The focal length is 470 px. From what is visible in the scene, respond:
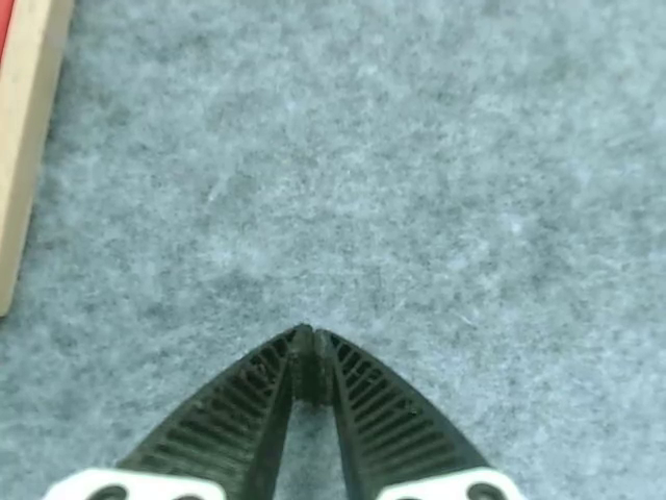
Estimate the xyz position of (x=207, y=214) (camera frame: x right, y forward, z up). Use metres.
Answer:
(-0.036, 0.124, 0.010)

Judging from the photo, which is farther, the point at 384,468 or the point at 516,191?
the point at 516,191

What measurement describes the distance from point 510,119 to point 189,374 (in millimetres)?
106

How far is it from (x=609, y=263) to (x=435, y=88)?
0.063 m

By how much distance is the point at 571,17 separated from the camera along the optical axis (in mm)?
124

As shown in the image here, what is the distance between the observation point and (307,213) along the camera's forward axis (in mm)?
123

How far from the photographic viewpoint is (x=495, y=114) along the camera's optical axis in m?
0.122

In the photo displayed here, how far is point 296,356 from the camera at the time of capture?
107 millimetres

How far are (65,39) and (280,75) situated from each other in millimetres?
59

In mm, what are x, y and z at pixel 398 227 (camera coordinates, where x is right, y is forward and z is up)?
(14, 122, 6)

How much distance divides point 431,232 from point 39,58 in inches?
4.32

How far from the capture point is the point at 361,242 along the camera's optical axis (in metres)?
0.123

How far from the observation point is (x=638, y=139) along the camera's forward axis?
12.1 centimetres

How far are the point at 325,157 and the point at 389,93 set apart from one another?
0.024 m

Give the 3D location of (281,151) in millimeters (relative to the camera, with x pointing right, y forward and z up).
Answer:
(-17, 125, 26)

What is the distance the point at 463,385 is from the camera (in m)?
0.120

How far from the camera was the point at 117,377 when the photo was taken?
0.403 ft

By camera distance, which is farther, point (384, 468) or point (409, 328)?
point (409, 328)

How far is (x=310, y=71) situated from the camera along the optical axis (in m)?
0.125

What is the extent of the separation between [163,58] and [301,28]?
3.8 centimetres

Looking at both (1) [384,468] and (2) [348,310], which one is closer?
(1) [384,468]
